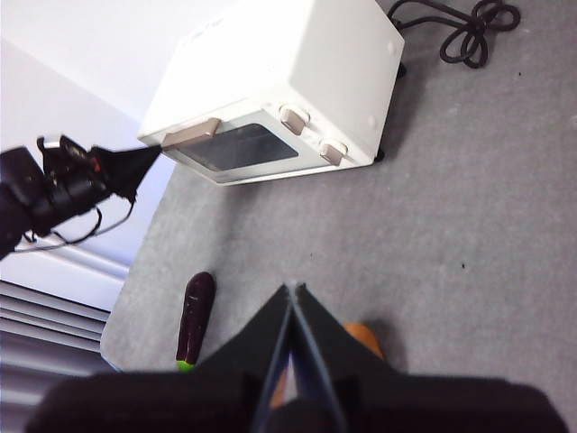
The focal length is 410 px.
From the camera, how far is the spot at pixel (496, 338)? 14.8 inches.
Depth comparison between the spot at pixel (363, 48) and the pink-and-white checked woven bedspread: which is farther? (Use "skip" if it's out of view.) skip
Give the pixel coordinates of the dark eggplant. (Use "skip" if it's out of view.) (196, 318)
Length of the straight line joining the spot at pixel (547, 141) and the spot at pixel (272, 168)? 14.5 inches.
